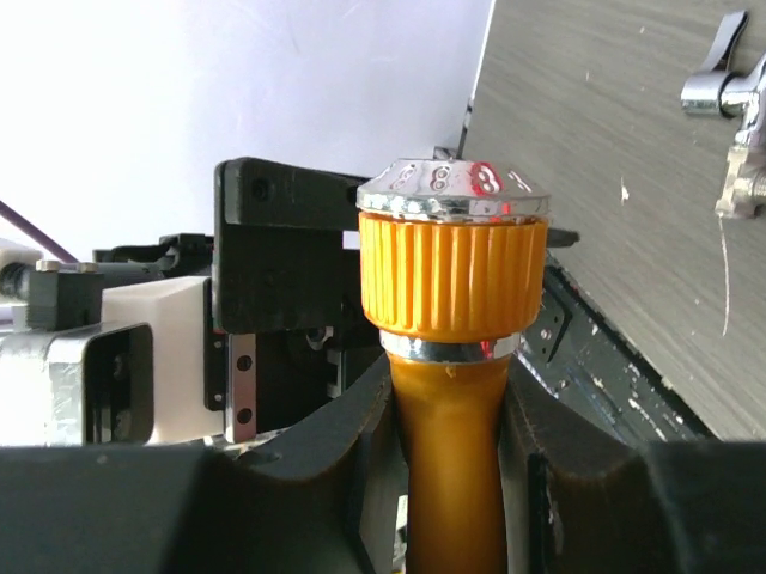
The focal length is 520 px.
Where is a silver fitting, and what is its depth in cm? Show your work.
Pixel: (425, 352)
Edge pixels: (382, 346), (516, 350)
Apparent size = √((516 - 382)² + (350 - 346)²) = 134 px
Actual size ≈ 2.7 cm
Distance = focal length × actual size / apparent size = 520 × 2.7 / 134 = 10.5 cm
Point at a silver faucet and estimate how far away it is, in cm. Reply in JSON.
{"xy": [724, 95], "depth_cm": 31.4}
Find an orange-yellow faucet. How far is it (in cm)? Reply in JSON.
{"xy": [453, 218], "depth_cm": 9.0}
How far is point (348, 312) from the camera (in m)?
0.21
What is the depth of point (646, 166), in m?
0.41
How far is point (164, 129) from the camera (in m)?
0.64
